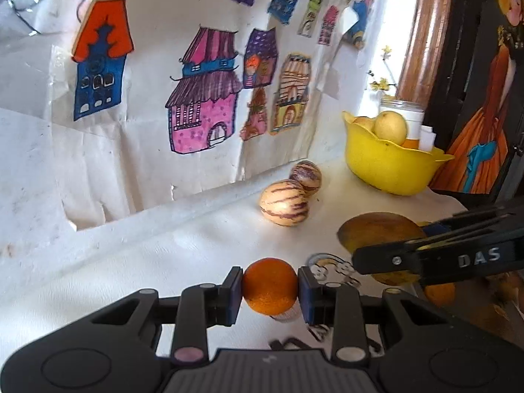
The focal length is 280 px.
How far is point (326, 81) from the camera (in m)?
0.40
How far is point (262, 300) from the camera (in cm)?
13.7
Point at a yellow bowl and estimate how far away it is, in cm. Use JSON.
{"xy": [390, 168], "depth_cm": 41.0}
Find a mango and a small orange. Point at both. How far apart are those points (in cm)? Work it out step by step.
Mango: at (379, 232), depth ≈ 17.7 cm
Small orange: at (269, 286), depth ≈ 13.8 cm
Difference in the image plane ≈ 7.8 cm
Depth difference = 17.7 - 13.8 = 3.9 cm
Straight-line distance = sqrt(difference in the image plane^2 + depth difference^2) = sqrt(7.8^2 + 3.9^2) = 8.7 cm
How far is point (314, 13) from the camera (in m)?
0.28
